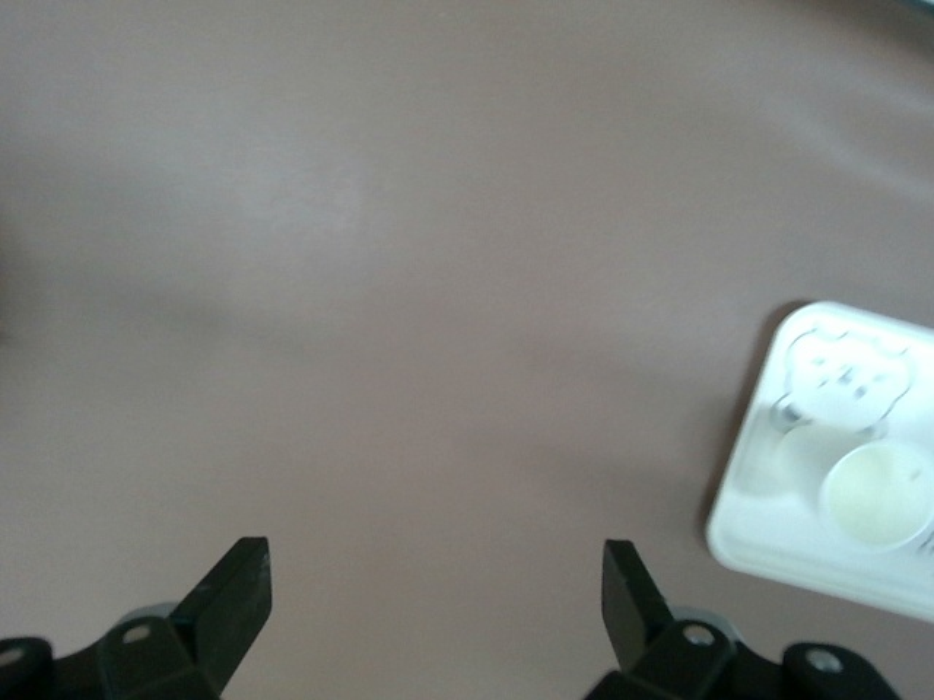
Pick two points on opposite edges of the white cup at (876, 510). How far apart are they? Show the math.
True span ≈ 7.1 cm
Edge pixels: (876, 441), (876, 550)
Span in pixels = 550 - 441 = 109 px
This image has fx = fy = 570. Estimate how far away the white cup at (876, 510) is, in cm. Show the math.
Depth = focal length * true span / span in pixels = 570 * 7.1 / 109 = 37.1 cm
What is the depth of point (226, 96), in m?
0.42
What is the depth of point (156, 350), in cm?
44.6
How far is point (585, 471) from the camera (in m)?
0.46
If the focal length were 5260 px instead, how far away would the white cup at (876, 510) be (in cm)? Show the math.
Depth = focal length * true span / span in pixels = 5260 * 7.1 / 109 = 342.6 cm
